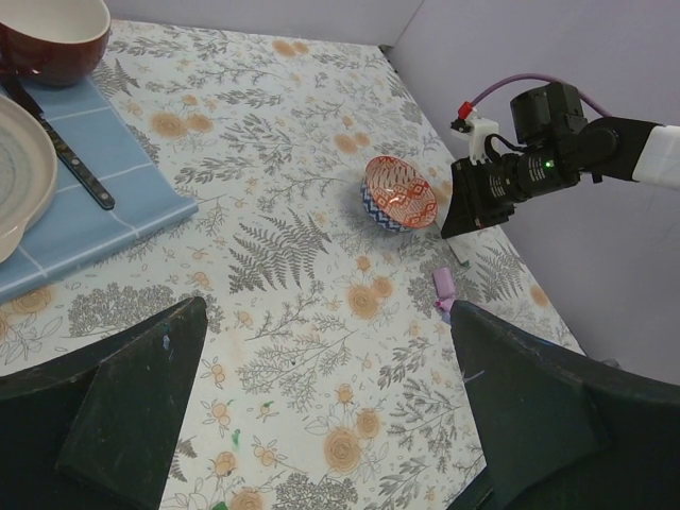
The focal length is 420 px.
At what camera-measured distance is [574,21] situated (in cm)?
63.2

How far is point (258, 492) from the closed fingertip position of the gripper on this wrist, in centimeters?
27.9

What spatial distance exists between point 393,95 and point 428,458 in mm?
624

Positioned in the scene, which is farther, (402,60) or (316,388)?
(402,60)

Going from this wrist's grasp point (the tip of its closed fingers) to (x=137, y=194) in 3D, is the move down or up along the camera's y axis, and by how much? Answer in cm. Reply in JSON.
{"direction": "up", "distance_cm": 8.4}

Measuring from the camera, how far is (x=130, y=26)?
54.0 centimetres

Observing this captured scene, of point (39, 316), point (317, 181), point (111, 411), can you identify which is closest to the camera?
point (111, 411)

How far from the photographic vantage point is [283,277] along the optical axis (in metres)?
0.47

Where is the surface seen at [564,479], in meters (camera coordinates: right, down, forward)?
(0.044, 0.042, 0.078)

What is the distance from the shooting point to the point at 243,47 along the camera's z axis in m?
0.63

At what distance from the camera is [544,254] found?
0.75m

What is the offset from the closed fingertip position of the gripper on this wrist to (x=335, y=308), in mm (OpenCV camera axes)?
(5, 40, 334)

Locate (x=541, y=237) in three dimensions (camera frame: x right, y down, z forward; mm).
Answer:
(376, -38, 744)

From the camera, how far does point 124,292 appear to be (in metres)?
0.38

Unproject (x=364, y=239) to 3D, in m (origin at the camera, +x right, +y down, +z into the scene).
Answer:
(0.045, -0.026, 0.562)

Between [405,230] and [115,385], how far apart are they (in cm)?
48.1

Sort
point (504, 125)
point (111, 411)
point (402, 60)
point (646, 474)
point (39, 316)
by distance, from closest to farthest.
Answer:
point (646, 474), point (111, 411), point (39, 316), point (504, 125), point (402, 60)

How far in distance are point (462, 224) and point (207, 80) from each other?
0.41 m

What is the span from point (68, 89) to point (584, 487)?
21.52 inches

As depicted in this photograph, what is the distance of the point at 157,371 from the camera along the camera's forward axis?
109mm

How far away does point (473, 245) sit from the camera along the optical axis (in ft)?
2.22

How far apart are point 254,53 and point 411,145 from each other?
299 millimetres

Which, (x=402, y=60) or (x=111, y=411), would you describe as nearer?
(x=111, y=411)

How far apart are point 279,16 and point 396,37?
0.30 m

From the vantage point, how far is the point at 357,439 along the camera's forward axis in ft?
1.38

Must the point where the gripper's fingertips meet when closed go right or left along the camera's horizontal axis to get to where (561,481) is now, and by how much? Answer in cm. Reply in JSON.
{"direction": "right", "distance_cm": 4.5}

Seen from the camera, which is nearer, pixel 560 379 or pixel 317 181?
pixel 560 379
